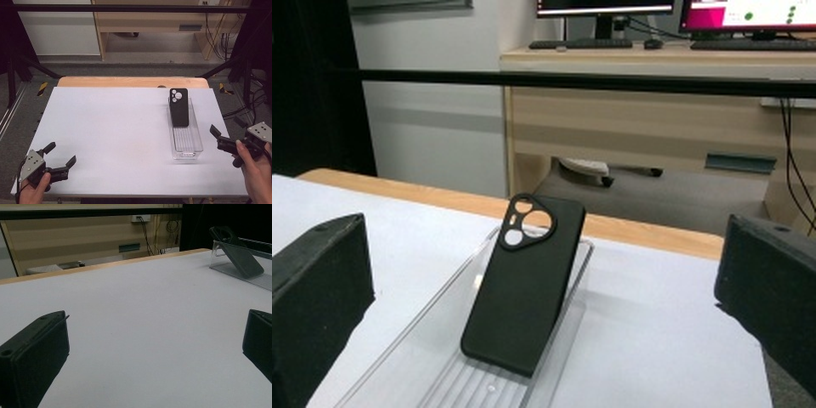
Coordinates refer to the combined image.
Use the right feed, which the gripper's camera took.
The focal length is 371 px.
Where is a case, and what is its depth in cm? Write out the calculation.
Pixel: (524, 280)
Edges: (496, 364), (555, 198)
Apparent span = sqrt((555 - 496)**2 + (364 - 198)**2) = 176 px
True span ~ 16.0 cm
Depth = focal length * true span / apparent span = 371 * 16.0 / 176 = 33.7 cm
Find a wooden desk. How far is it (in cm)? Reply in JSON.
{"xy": [675, 109], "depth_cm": 133.2}
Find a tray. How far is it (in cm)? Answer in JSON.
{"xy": [405, 357], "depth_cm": 25.6}
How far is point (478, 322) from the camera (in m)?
0.32
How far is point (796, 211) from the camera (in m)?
1.40
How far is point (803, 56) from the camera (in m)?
1.14
